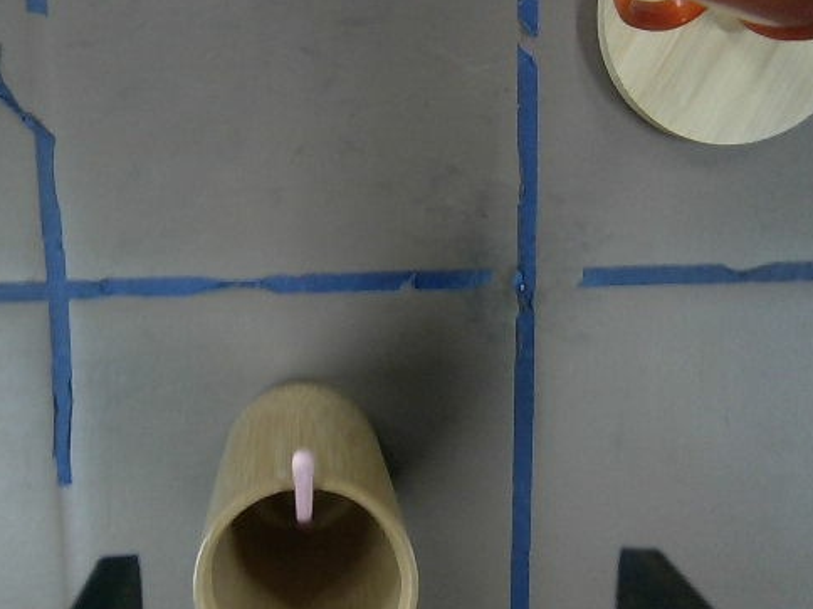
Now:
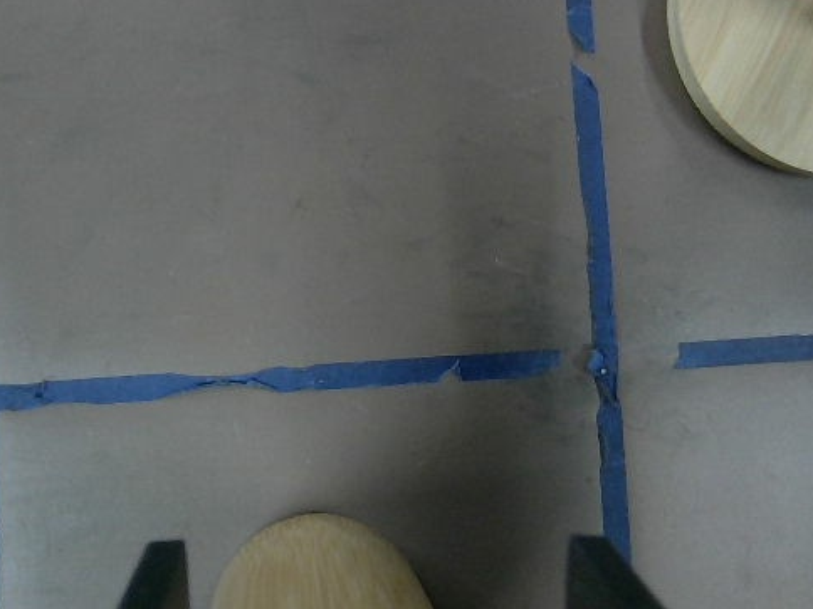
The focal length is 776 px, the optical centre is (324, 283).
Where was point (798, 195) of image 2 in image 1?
[688, 157]
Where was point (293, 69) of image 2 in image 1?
[297, 44]
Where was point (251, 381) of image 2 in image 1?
[258, 284]
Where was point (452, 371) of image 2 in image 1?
[409, 282]
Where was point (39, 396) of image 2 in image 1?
[102, 289]
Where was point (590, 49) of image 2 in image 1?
[534, 33]
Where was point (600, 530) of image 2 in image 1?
[511, 403]
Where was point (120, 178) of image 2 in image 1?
[162, 126]
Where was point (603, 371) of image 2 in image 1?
[523, 286]
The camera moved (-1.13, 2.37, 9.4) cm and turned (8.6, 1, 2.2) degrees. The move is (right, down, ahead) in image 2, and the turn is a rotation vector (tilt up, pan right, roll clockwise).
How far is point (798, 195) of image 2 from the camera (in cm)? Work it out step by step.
In image 1: (688, 157)
Lens distortion: small
Corrected for the turn = (688, 157) rotated by (-8.6, -1, -2.2) degrees = (664, 262)
Disparity in x = 664 - 798 = -134 px
Pixels from centre = 664 - 324 = 340 px
Depth = (focal length · move right - pixels from centre · move ahead) / disparity = (776 · (-1.13) - 340 · 9.4) / (-134) = (-876.88 - 3196) / (-134) = -4072.88 / (-134) = 30.4 cm
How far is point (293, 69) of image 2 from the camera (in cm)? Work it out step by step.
In image 1: (297, 44)
Lens distortion: small
Corrected for the turn = (297, 44) rotated by (-8.6, -1, -2.2) degrees = (278, 168)
Disparity in y = 168 - 69 = 99 px
Pixels from centre = 168 - 283 = -115 px
Depth = (focal length · move down - pixels from centre · move ahead) / disparity = (776 · 2.37 - (-115) · 9.4) / 99 = (1839.12 - (-1081)) / 99 = 2920.12 / 99 = 29.5 cm
